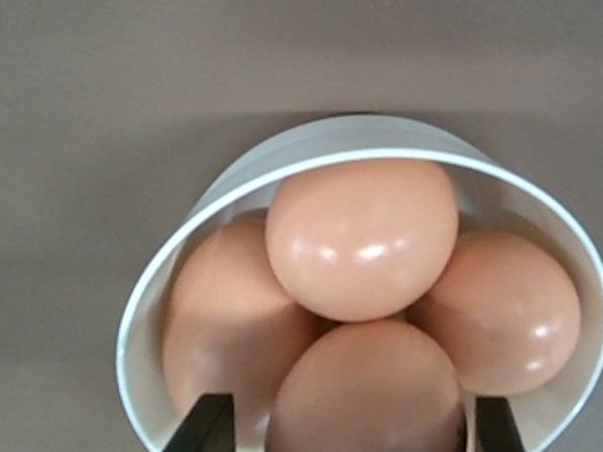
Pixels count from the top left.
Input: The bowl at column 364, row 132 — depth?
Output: 0.160 metres
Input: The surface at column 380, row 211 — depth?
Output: 0.143 metres
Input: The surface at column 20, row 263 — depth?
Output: 0.204 metres
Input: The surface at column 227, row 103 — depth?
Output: 0.180 metres
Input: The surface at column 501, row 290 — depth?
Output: 0.160 metres
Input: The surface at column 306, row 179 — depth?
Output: 0.148 metres
